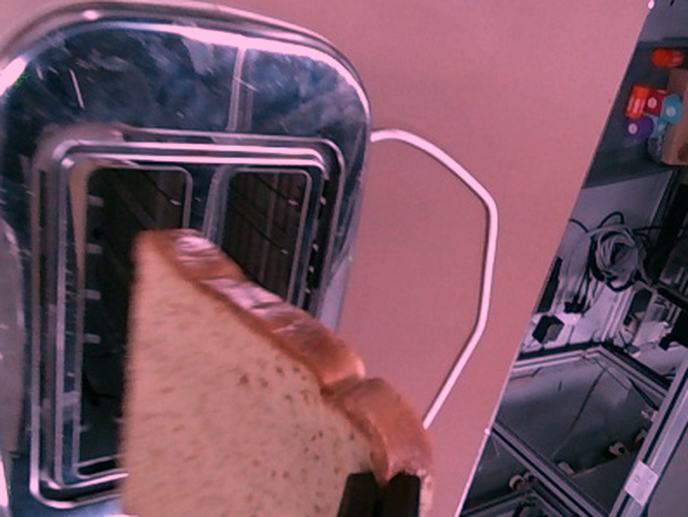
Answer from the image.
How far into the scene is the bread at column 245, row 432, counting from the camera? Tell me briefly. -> Approximately 189 mm.
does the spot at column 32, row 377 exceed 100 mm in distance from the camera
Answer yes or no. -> Yes
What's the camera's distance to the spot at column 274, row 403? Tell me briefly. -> Somewhere near 178 mm.
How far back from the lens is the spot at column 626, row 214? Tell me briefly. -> The spot at column 626, row 214 sits about 1941 mm away.
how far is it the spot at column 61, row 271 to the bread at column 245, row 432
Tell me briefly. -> They're about 110 mm apart.
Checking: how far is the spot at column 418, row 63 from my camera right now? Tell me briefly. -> Looks like 520 mm.
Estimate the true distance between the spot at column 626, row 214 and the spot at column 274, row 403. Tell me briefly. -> Around 1974 mm.
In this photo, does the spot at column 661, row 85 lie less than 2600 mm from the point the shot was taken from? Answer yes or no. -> Yes
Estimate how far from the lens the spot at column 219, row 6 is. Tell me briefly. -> Roughly 254 mm.
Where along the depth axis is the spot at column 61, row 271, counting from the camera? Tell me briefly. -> 257 mm from the camera.
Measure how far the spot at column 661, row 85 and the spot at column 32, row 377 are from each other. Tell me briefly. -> Looks like 1856 mm.
